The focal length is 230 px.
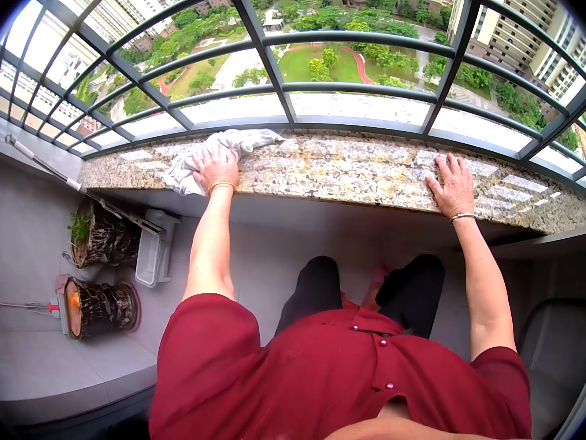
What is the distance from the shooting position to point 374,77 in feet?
24.742

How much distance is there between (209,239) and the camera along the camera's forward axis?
13.88 inches

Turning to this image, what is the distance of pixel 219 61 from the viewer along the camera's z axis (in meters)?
8.409

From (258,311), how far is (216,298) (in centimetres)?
92.5

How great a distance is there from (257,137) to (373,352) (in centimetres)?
49.7

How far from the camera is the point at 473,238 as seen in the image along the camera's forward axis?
12.42 inches

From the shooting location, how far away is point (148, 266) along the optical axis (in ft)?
3.813

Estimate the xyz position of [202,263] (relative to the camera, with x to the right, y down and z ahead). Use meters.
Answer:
(-0.134, 0.064, 0.313)

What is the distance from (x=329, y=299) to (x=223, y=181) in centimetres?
43.3

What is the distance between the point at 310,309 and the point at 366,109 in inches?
21.18

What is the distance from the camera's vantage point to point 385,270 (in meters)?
0.969

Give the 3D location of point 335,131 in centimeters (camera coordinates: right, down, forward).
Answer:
(9.9, -20.7, 49.3)

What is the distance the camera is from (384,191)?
44.1 cm

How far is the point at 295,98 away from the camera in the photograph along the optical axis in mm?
533

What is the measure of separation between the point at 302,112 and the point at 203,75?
1043.3cm

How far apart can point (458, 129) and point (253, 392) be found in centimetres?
63.7

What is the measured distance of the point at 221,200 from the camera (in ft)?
1.444

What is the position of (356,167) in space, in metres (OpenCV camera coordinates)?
(0.136, -0.114, 0.466)
